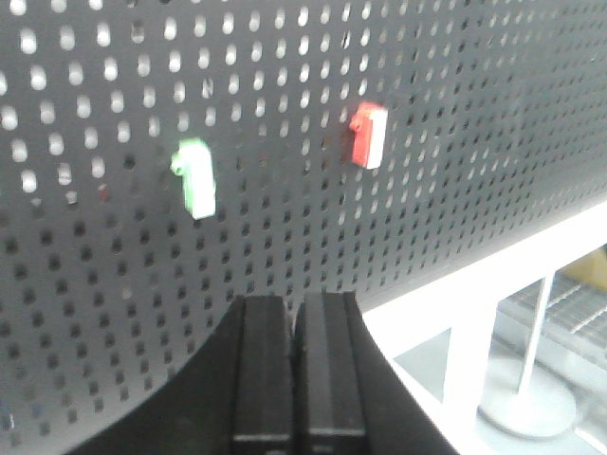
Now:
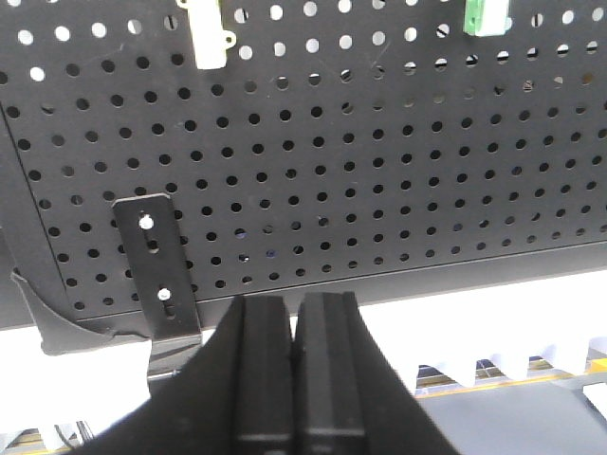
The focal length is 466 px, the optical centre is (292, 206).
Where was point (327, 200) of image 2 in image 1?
[87, 353]
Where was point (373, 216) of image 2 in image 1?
[135, 352]
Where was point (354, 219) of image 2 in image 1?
[117, 359]
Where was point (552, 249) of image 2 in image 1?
hidden
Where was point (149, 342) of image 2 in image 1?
out of view
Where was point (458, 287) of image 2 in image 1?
hidden
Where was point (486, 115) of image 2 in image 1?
[218, 253]
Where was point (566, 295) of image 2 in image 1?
hidden
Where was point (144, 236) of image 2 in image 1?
out of view
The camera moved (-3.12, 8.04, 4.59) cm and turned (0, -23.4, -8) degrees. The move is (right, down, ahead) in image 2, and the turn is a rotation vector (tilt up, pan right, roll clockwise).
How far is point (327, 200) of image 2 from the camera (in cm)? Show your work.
Same point in image 1: (87, 353)
Lens distortion: small
With the camera's turn undone = (87, 353) rotated by (0, 23.4, 8) degrees = (272, 325)
Parallax in y = 325 - 200 = 125 px
Pixels from centre = 325 - 206 = 119 px
Depth = (focal length * move down - pixels from centre * move ahead) / parallax = (466 * 8.04 - 119 * 4.59) / 125 = (3746.64 - 546.21) / 125 = 3200.43 / 125 = 25.6 cm
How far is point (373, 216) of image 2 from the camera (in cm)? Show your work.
Same point in image 1: (135, 352)
Lens distortion: small
With the camera's turn undone = (135, 352) rotated by (0, 23.4, 8) degrees = (313, 335)
Parallax in y = 335 - 216 = 119 px
Pixels from centre = 335 - 206 = 129 px
Depth = (focal length * move down - pixels from centre * move ahead) / parallax = (466 * 8.04 - 129 * 4.59) / 119 = (3746.64 - 592.11) / 119 = 3154.53 / 119 = 26.5 cm
